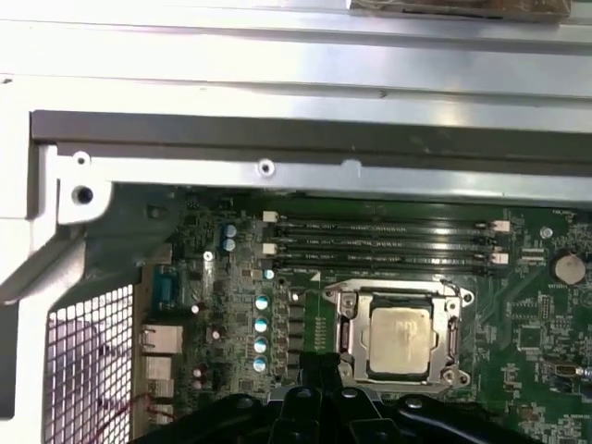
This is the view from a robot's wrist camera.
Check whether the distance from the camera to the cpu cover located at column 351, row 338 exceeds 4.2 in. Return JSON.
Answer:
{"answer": true}
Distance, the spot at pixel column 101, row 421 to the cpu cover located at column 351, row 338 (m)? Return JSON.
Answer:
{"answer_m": 0.149}
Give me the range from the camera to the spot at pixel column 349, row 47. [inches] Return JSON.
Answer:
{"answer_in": 10.7}
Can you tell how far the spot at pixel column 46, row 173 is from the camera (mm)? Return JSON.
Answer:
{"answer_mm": 100}
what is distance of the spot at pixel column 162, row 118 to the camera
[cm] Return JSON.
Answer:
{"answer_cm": 9.7}
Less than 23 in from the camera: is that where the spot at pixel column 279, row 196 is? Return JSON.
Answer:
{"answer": true}
